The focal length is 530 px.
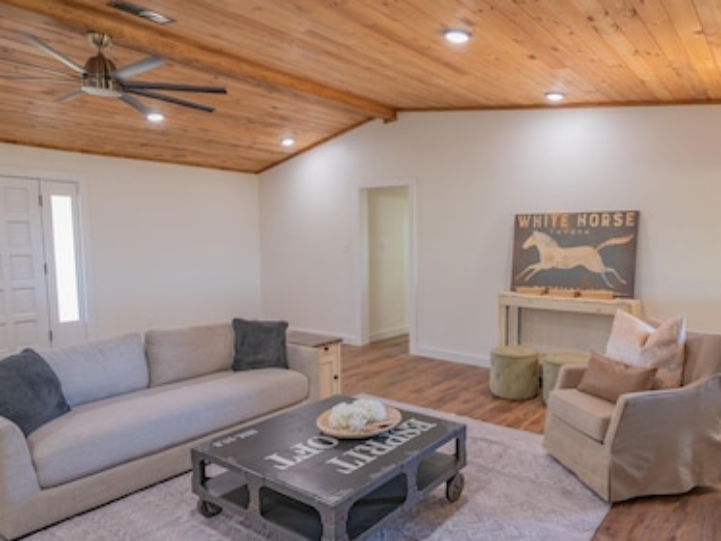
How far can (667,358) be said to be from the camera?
276 centimetres

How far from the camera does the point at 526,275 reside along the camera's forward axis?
16.2 ft

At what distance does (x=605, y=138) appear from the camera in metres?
4.45

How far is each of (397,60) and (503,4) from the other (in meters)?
1.33

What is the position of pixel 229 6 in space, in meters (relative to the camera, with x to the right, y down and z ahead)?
(-0.68, -1.44, 3.05)

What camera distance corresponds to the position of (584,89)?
403 centimetres

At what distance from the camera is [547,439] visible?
3.15 metres

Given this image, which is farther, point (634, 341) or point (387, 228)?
point (387, 228)

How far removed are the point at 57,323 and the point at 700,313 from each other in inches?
248

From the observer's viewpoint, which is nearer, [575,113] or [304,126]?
[575,113]

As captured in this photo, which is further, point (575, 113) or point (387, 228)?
point (387, 228)

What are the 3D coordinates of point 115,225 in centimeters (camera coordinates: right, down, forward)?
(-269, -50, 647)

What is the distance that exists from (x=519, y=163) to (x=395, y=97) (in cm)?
137

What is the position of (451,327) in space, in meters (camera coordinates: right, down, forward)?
(1.03, 0.63, 5.69)

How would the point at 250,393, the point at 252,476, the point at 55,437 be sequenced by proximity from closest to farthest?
the point at 252,476
the point at 55,437
the point at 250,393

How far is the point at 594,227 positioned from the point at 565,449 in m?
2.32

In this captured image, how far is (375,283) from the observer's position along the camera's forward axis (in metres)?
6.99

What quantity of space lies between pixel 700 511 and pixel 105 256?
20.2 feet

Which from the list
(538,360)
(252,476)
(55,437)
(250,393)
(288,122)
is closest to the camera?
(252,476)

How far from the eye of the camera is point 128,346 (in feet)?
11.9

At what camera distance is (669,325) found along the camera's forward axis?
9.26 feet

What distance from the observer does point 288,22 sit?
3200 millimetres

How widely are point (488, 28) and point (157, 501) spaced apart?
123 inches
